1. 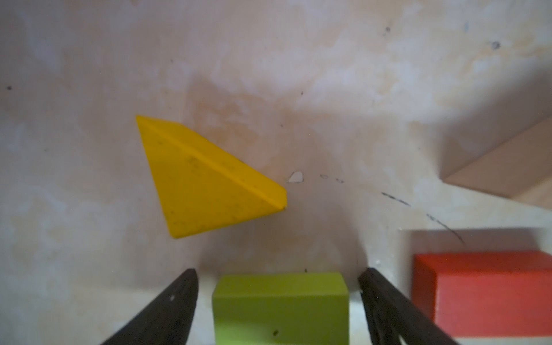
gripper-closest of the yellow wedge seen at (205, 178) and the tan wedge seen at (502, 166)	The yellow wedge.
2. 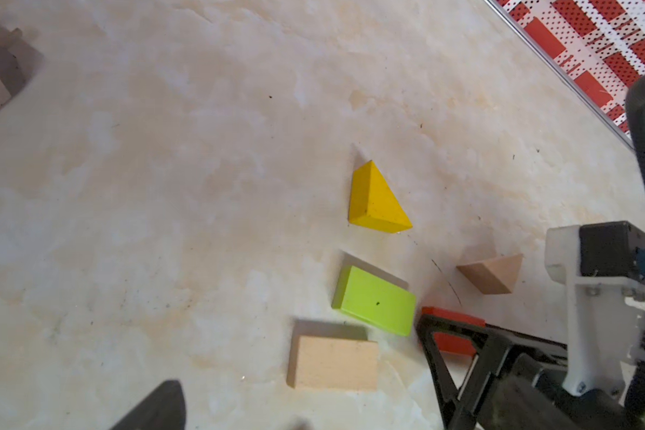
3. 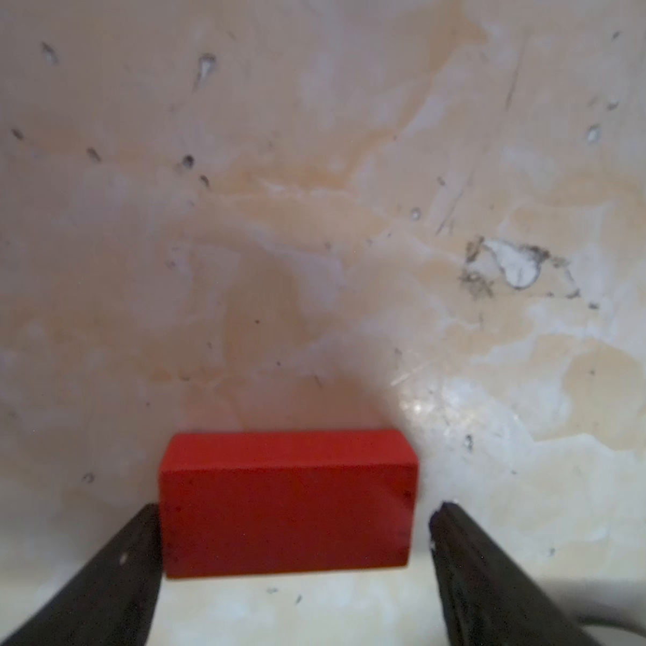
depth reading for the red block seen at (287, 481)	8.3 centimetres.
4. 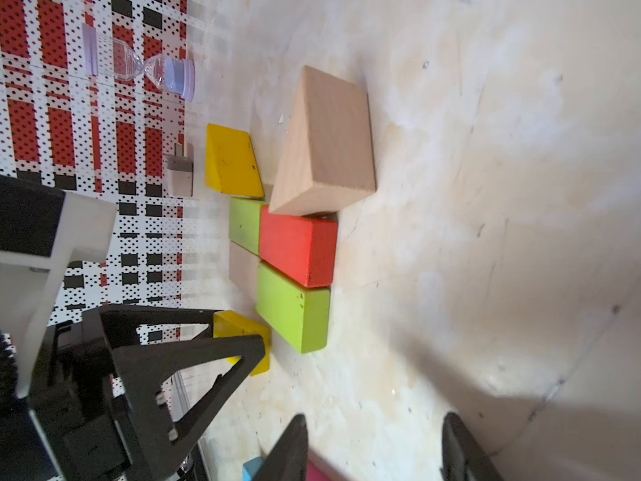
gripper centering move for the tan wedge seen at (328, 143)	Left 1.4 centimetres, up 7.6 centimetres.
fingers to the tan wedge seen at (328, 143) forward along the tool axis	5.3 centimetres.
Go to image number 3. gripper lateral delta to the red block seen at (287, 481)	Left 0.3 centimetres.
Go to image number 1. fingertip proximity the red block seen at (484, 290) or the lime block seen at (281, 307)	The lime block.
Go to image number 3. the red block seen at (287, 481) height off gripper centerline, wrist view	Up 1.9 centimetres.
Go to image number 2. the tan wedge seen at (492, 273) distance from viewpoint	30.2 centimetres.
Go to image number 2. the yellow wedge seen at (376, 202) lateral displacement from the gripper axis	Right 2.5 centimetres.
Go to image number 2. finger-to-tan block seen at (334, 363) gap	15.0 centimetres.
